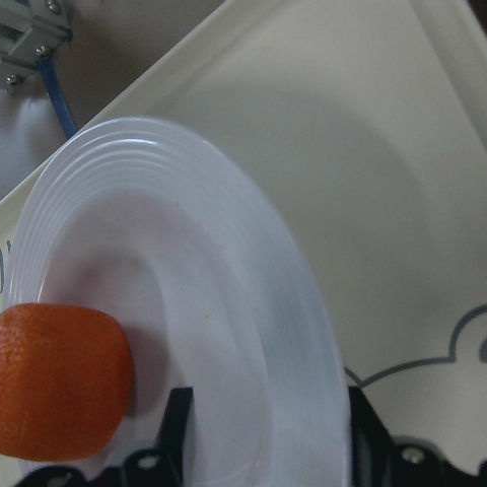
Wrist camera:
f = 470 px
To line up with the plate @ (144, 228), the gripper must shift left.
With respect to the fingers, the orange is located on the left.
The fingertips would draw even with the plate after a forward move of 6.7 cm.
Looking down the gripper's axis, the fingertips are behind the orange by 3.7 cm.
In the gripper frame, the vertical correction needed to align with the plate is 5.7 cm up.
